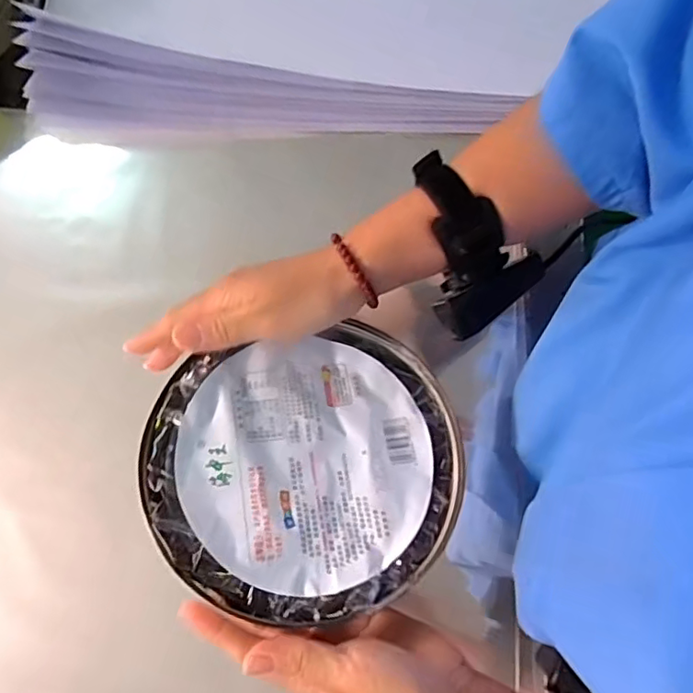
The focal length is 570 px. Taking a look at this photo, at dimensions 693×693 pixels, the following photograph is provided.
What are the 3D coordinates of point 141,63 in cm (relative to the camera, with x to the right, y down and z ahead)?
(-15.6, -21.5, 43.1)

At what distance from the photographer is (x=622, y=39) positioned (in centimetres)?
26.9

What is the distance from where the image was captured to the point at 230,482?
1.059 ft

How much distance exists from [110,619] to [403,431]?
23.9 cm

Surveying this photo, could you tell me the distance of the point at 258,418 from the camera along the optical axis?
1.123 ft

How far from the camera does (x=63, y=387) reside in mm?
423

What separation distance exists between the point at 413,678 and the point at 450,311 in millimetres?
206

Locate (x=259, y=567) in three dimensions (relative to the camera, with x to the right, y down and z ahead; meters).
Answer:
(-0.047, 0.120, 0.307)

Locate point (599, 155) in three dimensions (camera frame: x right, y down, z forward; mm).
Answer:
(133, -100, 298)

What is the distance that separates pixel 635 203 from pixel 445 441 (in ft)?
0.589

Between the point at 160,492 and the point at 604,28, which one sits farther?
the point at 160,492

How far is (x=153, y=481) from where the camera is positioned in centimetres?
31.2

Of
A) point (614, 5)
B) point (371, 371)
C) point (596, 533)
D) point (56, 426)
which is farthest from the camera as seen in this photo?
point (56, 426)

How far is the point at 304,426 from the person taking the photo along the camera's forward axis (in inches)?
13.70

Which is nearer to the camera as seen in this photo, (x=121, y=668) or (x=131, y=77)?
(x=121, y=668)

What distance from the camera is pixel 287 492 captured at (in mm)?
330

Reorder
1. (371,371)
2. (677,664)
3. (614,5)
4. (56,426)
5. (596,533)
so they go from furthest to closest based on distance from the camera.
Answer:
(56,426), (371,371), (614,5), (596,533), (677,664)

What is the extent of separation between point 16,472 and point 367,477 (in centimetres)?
25.9

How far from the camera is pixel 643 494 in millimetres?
229

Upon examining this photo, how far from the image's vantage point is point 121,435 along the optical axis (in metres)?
0.415

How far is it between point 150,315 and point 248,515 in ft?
0.641

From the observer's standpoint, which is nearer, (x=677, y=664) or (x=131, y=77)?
(x=677, y=664)

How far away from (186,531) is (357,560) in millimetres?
96
